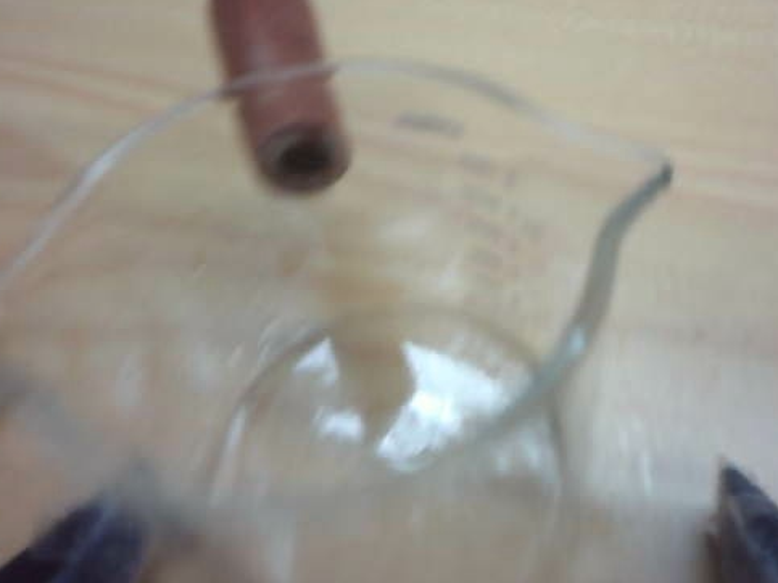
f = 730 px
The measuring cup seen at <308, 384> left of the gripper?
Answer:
Yes
